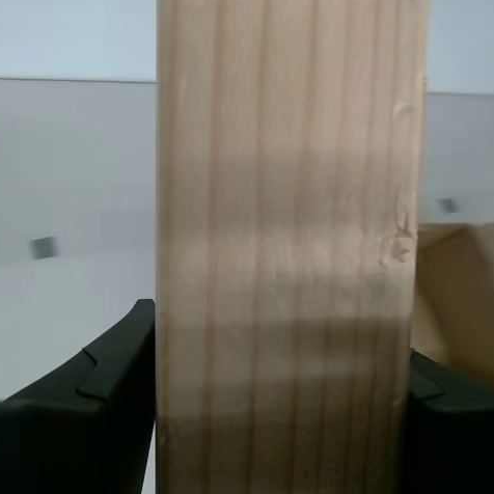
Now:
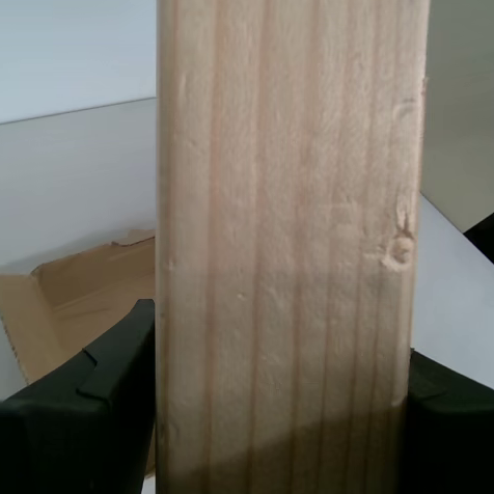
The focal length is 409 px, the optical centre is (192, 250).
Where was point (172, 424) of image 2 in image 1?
moved
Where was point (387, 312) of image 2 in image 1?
moved
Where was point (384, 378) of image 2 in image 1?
moved
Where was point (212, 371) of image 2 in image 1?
moved
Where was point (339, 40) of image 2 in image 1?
moved
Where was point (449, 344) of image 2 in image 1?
out of view
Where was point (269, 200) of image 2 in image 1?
moved
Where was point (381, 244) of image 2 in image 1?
moved
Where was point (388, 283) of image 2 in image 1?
moved
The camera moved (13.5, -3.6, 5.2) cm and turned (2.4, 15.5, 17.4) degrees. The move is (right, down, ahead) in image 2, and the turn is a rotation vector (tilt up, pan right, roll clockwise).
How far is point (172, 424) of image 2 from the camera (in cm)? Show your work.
Same point in image 1: it moved, so can't triangulate
Depth ≈ 6.7 cm
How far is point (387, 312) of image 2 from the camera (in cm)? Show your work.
Same point in image 1: it moved, so can't triangulate
Depth ≈ 6.6 cm
